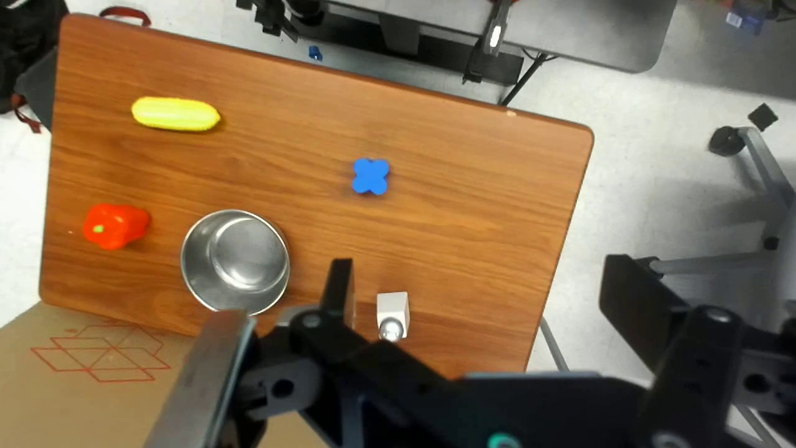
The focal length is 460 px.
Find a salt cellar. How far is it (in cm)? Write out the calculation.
Pixel: (393, 306)
Edge pixels: (376, 316), (410, 316)
Apparent size = 410 - 376 = 34 px
Real size ≈ 3.6 cm
Distance = focal length × real size / apparent size = 460 × 3.6 / 34 = 48.7 cm
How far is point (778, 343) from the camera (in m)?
0.112
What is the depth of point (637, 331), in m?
0.140
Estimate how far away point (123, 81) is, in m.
0.504
